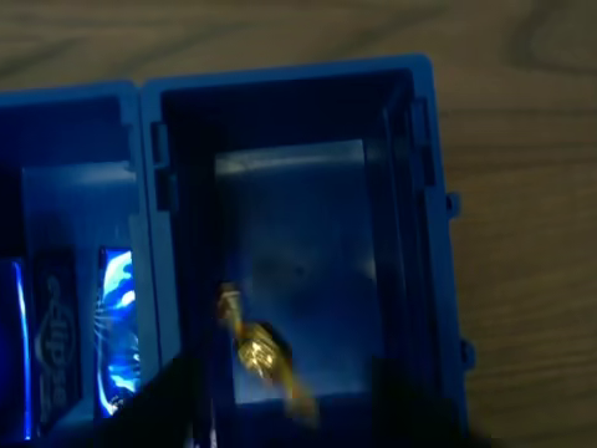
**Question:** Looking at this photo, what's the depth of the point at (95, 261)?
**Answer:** approx. 8.2 inches

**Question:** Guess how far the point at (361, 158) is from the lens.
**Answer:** approx. 8.5 inches

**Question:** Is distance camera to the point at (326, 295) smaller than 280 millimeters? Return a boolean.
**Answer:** true

